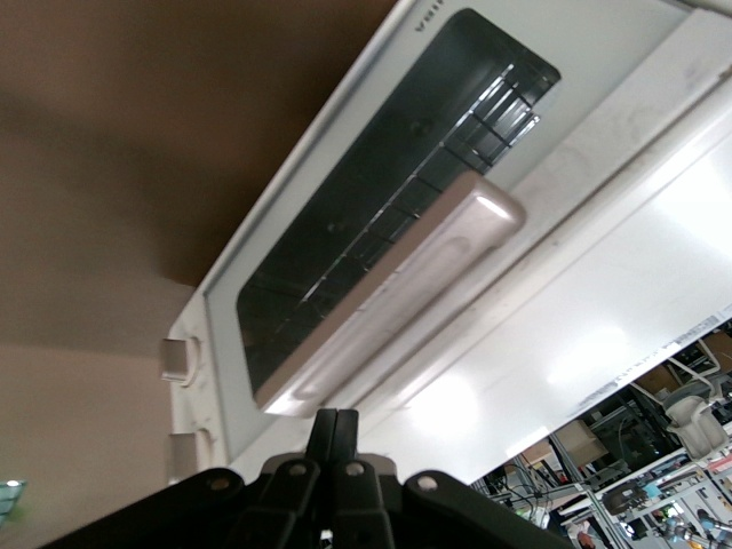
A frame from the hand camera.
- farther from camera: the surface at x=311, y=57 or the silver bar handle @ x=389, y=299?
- the surface at x=311, y=57
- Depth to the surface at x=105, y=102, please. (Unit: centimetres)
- about 25.0 cm
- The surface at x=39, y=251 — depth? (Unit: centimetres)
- about 30.3 cm
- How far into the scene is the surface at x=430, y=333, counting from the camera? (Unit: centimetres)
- about 16.7 cm
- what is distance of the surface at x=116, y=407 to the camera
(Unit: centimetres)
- about 46.9 cm
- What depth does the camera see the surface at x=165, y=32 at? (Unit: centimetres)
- about 23.6 cm
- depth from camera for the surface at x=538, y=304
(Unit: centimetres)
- about 16.1 cm
